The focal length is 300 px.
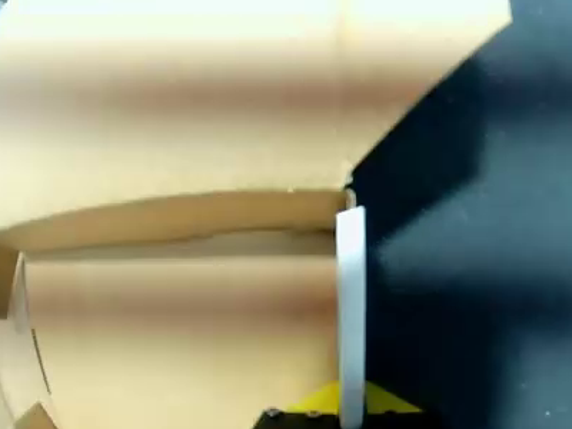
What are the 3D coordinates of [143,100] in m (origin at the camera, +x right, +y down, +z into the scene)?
(-0.068, -0.054, 0.122)

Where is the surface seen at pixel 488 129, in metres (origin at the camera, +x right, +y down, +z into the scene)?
(0.074, -0.036, 0.093)

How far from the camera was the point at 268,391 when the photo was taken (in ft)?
0.319

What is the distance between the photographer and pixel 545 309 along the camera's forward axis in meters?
0.080

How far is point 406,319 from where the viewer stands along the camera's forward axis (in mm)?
91

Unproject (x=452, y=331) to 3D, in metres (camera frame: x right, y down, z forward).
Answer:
(0.057, 0.040, 0.087)

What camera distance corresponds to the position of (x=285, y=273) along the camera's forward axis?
0.333 ft

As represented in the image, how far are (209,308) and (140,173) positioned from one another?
2.47 inches

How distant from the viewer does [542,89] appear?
0.089 m

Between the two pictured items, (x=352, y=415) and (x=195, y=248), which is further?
(x=195, y=248)

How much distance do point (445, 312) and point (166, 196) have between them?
0.369 feet

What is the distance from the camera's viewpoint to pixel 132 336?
4.40 inches

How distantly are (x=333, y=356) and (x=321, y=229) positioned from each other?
1.75 inches

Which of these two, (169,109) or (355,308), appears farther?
(169,109)

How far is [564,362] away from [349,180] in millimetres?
122

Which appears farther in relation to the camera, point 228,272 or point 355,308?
point 228,272

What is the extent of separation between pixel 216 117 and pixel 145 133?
3.5cm

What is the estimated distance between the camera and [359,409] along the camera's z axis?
0.065 metres

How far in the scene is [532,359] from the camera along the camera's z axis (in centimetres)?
7.9

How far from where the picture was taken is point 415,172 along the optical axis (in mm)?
96
